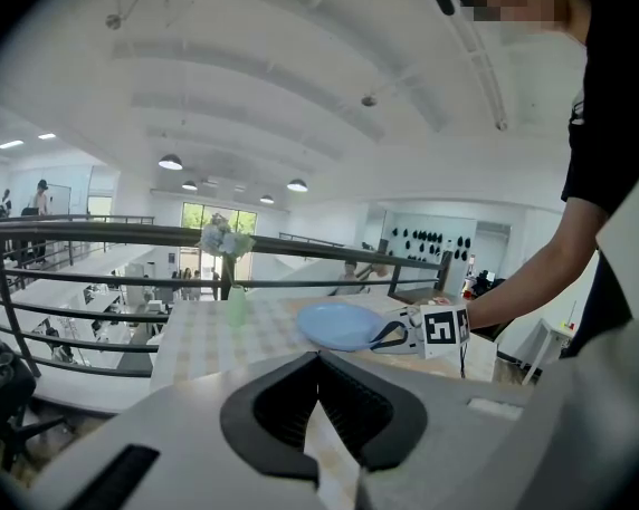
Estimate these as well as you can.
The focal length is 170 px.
[request] Find the real distance, not the image one, between pixel <286, 198> and pixel <373, 123>. No need to be exact.
[reply] 3.8 m
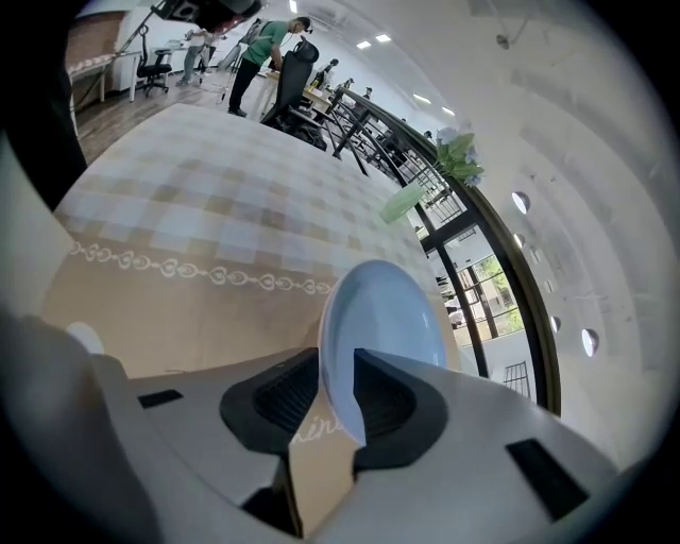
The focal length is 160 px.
[request] Find the real distance, not the image one, between pixel <208, 224> and pixel <202, 328>. No need to be exact.
[reply] 0.1 m
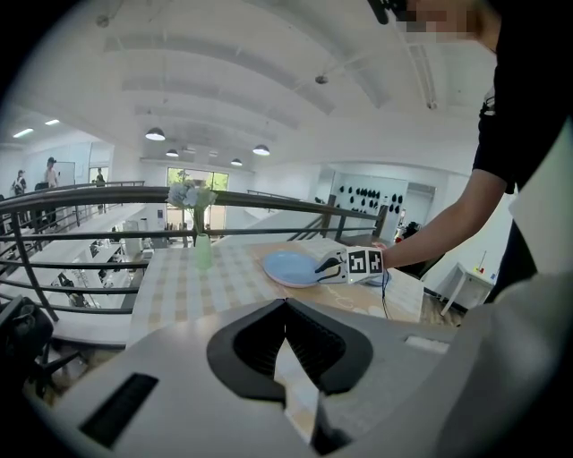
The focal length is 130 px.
[request] Find the real distance, not the image one, between pixel <283, 229> and the larger plate near <289, 266>. No need to be exact.
[reply] 0.5 m
